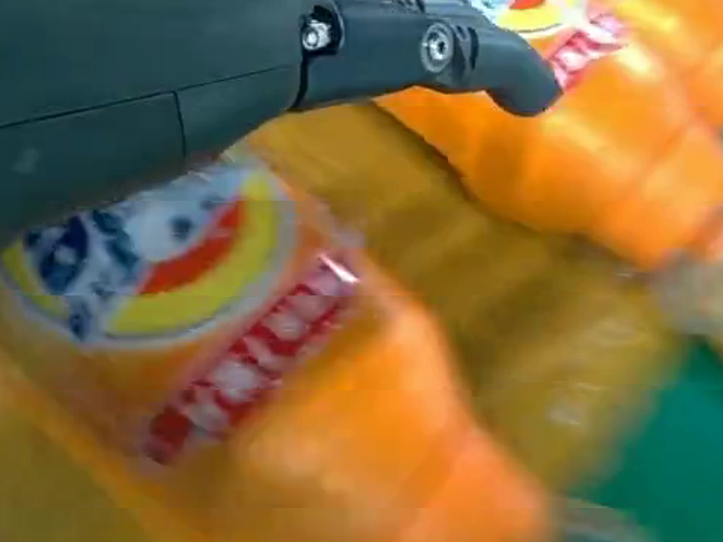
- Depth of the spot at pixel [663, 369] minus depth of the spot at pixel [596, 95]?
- 0.040 meters
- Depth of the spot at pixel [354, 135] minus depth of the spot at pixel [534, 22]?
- 0.041 meters
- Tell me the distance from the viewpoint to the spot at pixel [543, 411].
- 0.211 meters
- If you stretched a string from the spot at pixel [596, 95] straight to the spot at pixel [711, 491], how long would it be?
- 0.142 meters
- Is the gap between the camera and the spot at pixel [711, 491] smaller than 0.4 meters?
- yes
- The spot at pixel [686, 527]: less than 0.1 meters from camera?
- no
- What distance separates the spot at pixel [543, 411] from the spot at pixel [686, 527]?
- 0.061 meters
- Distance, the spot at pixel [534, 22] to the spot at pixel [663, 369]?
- 0.135 meters
